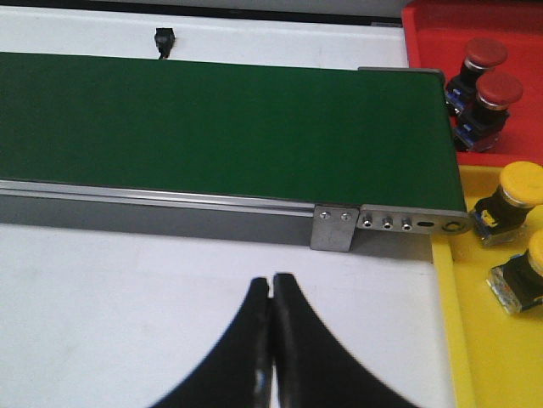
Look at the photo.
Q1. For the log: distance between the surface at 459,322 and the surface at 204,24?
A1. Around 45.5cm, point to point.

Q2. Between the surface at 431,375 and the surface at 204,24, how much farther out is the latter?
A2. It's 24.2cm deeper.

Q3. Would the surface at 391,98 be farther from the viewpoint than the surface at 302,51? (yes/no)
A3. no

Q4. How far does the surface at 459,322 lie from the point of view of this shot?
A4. Estimated at 30.0cm.

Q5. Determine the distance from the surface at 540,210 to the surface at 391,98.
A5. 17.0cm or so.

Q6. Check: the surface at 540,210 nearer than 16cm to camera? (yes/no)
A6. no

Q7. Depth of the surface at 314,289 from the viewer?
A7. Somewhere near 34.3cm.

